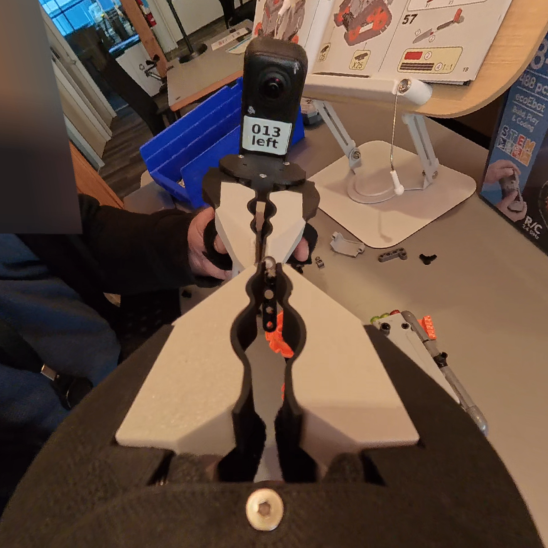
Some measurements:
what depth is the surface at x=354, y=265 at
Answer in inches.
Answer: I'd say 16.0 in.
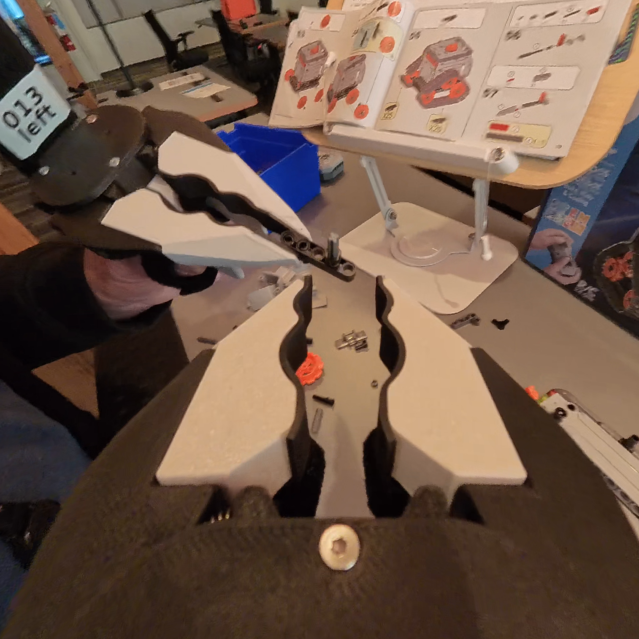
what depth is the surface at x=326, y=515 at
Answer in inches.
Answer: I'd say 11.4 in.
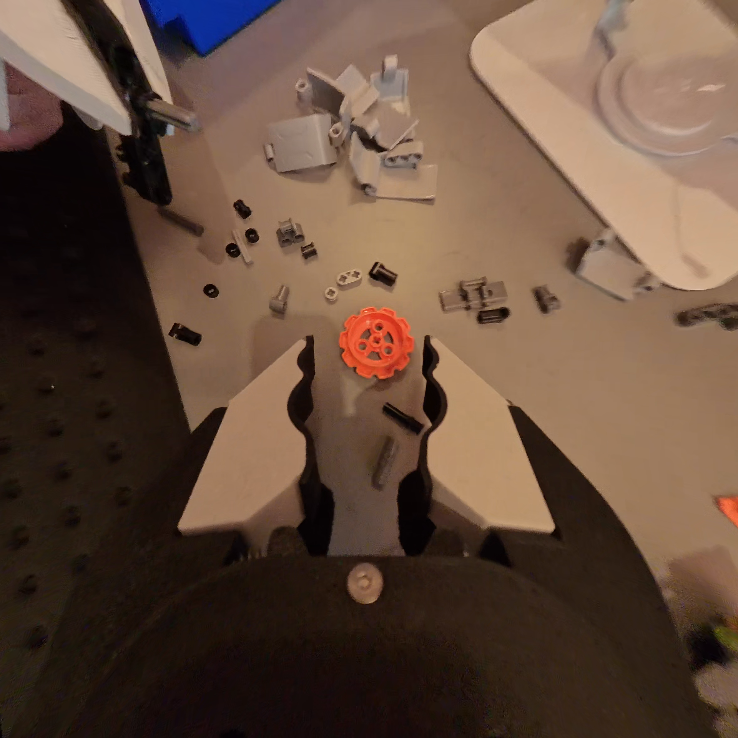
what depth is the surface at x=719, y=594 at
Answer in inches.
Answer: I'd say 6.0 in.
